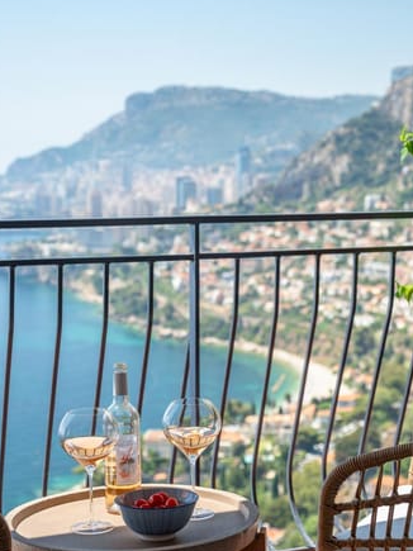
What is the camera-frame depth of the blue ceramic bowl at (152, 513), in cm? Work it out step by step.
Edge pixels: (116, 503), (197, 503)
Physical size across the view ≈ 16.5 cm
Size in pixels = 197 - 116 = 81 px
Focal length ≈ 1040 px
Depth = focal length · physical size / size in pixels = 1040 · 16.5 / 81 = 211.9 cm
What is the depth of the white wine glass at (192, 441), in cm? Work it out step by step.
Edge pixels: (194, 397), (194, 518)
Physical size across the view ≈ 28.1 cm
Size in pixels = 518 - 397 = 121 px
Depth = focal length · physical size / size in pixels = 1040 · 28.1 / 121 = 241.5 cm
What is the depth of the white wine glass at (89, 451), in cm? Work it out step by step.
Edge pixels: (87, 407), (87, 533)
Physical size across the view ≈ 27.5 cm
Size in pixels = 533 - 407 = 126 px
Depth = focal length · physical size / size in pixels = 1040 · 27.5 / 126 = 227.0 cm
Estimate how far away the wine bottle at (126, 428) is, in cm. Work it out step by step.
Edge pixels: (116, 363), (115, 511)
Physical size across the view ≈ 33.6 cm
Size in pixels = √((116 - 115)² + (511 - 363)²) = 148 px
Depth = focal length · physical size / size in pixels = 1040 · 33.6 / 148 = 236.1 cm
